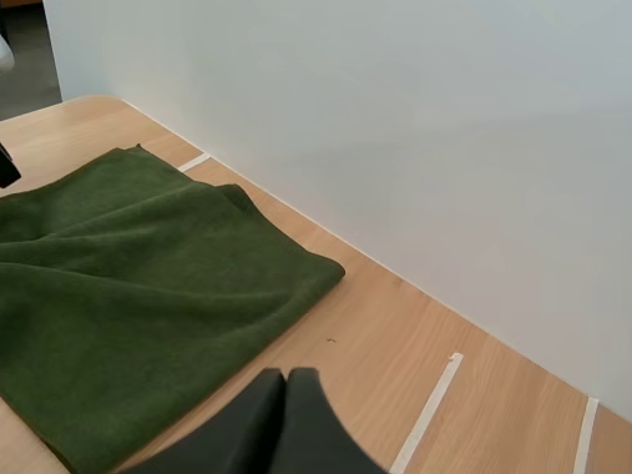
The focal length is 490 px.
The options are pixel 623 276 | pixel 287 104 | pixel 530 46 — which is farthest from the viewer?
pixel 287 104

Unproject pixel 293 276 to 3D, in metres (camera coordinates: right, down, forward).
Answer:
(-0.026, 0.048, 0.584)

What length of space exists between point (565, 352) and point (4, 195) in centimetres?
68.1

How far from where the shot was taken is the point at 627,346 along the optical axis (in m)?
0.49

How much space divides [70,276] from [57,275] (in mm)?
11

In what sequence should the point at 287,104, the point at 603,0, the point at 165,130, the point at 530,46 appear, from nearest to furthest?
1. the point at 603,0
2. the point at 530,46
3. the point at 287,104
4. the point at 165,130

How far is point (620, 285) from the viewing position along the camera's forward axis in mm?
470

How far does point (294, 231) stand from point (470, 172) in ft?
0.81

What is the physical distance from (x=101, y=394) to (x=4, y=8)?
2.40m

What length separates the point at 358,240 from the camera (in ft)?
2.11

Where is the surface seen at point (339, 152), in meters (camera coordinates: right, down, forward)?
(0.029, -0.102, 0.590)

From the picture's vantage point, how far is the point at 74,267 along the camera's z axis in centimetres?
50.9

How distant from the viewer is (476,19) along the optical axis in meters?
0.43

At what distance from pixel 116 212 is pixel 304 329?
0.26 meters

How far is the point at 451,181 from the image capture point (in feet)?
1.72

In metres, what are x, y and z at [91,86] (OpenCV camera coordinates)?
(-0.360, -0.241, 0.805)

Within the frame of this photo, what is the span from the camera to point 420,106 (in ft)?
1.65

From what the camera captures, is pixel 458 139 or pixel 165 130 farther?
pixel 165 130

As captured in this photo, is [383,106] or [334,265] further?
[334,265]

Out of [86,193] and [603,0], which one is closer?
[603,0]

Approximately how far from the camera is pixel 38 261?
1.662ft

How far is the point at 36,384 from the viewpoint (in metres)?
0.42

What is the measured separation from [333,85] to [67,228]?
33.7cm
